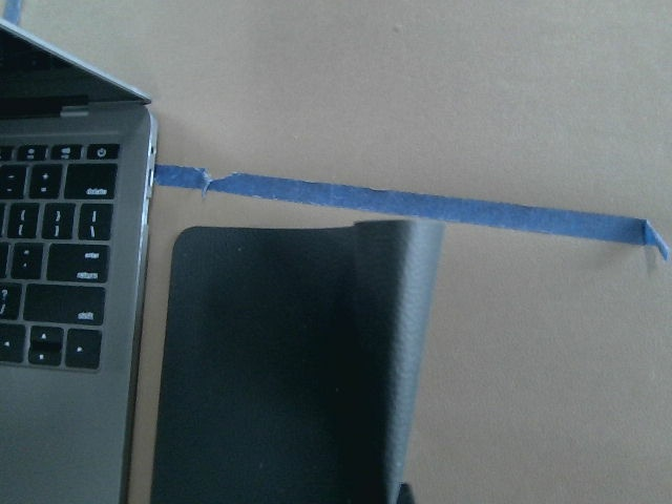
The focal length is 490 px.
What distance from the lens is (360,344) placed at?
19.2cm

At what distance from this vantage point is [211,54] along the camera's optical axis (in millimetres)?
224

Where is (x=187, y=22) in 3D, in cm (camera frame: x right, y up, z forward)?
(-7.1, 10.7, 22.9)

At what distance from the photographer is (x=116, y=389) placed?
20.7 cm

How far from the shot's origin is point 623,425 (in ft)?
0.574

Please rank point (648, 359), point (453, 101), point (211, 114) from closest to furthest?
point (648, 359) → point (453, 101) → point (211, 114)

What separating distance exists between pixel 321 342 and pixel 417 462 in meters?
0.058

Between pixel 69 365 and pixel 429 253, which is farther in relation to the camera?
pixel 69 365

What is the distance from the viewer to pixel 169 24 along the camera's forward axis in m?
0.230

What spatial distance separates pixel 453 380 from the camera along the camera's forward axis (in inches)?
7.36

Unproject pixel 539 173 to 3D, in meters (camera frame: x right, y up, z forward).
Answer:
(0.079, 0.030, 0.190)

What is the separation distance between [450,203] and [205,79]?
125 millimetres

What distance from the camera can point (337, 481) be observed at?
18.8cm

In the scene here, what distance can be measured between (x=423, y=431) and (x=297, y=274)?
79 millimetres

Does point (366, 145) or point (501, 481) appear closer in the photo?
point (501, 481)

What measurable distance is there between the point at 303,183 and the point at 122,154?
0.275 feet

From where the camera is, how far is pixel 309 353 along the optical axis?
0.649 ft

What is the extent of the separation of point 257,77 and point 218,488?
177mm

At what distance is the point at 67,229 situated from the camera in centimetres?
22.0

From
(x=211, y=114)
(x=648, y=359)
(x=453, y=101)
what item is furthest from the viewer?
(x=211, y=114)

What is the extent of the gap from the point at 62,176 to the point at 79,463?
0.418ft

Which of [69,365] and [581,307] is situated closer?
[581,307]

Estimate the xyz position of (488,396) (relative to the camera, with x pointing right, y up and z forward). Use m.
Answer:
(0.057, -0.055, 0.184)
